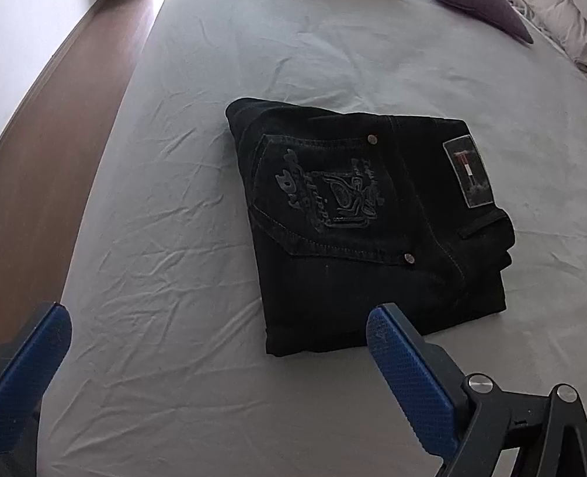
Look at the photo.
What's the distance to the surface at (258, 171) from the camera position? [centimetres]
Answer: 28.6cm.
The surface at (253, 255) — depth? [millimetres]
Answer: 290mm.
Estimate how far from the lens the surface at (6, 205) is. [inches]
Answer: 33.0in.
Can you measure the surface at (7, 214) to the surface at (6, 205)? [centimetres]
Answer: 3.7cm.
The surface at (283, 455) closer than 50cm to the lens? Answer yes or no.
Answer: Yes.
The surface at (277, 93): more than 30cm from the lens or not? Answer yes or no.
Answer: Yes.
